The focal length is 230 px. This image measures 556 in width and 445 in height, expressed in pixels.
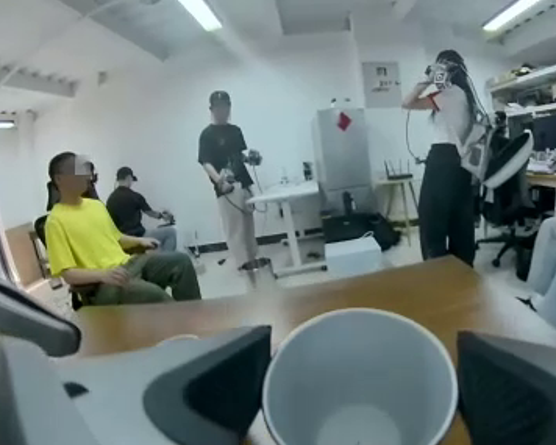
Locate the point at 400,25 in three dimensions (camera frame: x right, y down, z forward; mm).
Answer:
(1323, -2499, 2115)

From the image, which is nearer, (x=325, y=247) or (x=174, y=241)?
(x=325, y=247)

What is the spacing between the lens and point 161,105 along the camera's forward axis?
9.975 ft

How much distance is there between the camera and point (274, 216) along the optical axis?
3169 mm

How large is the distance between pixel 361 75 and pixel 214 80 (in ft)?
6.040

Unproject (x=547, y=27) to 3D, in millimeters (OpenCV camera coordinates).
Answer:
(3029, -2528, 1066)

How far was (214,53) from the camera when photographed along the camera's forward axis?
2.784 m

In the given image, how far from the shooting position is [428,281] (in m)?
0.376

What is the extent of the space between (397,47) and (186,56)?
272.7 cm

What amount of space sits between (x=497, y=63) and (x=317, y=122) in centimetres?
302.0

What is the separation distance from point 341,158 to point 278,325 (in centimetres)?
213.8

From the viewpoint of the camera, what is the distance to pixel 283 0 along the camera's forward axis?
2127 millimetres

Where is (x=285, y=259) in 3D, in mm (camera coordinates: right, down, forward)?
(68, 407, 2608)

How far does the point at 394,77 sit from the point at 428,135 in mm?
838

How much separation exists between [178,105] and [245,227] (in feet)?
6.622

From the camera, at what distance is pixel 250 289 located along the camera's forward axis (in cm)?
192.4

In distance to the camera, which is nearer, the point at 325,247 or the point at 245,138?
the point at 325,247

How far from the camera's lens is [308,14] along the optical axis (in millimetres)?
2392

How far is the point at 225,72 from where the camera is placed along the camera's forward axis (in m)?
2.814

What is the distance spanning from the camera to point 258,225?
322.9 centimetres

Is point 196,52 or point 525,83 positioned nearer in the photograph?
point 525,83
